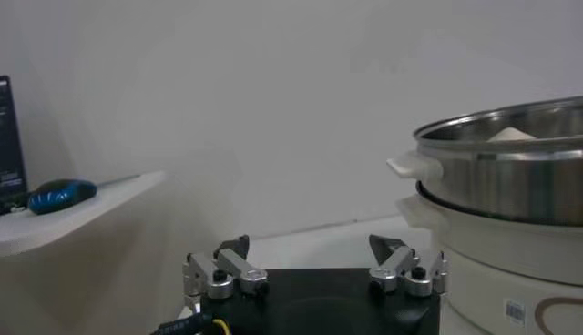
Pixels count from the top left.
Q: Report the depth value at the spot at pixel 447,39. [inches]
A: 23.9
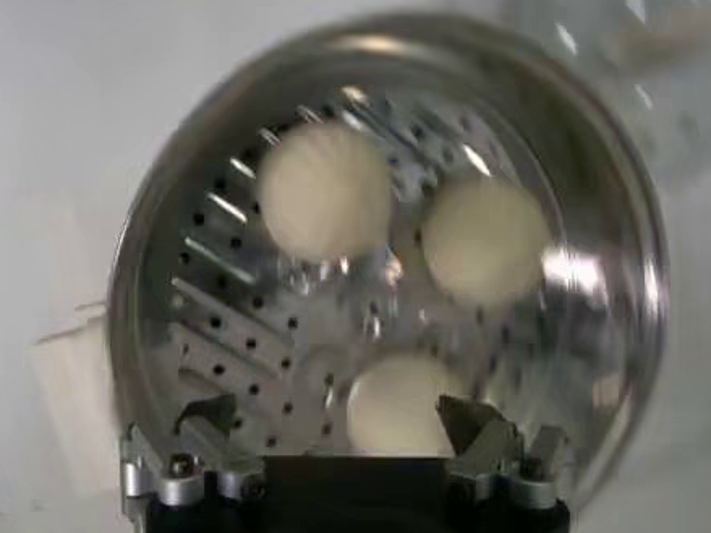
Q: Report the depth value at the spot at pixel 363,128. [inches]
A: 12.4
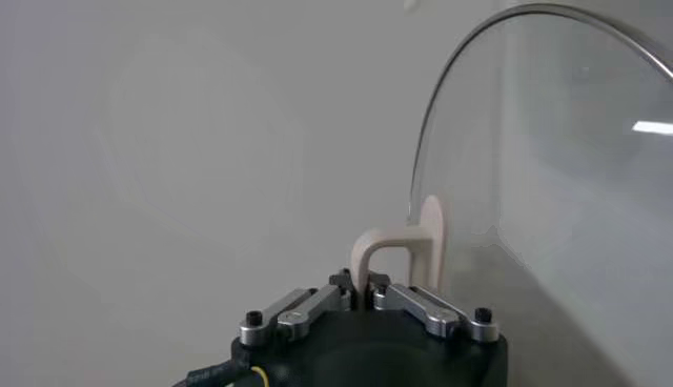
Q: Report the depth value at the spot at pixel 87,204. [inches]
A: 25.7
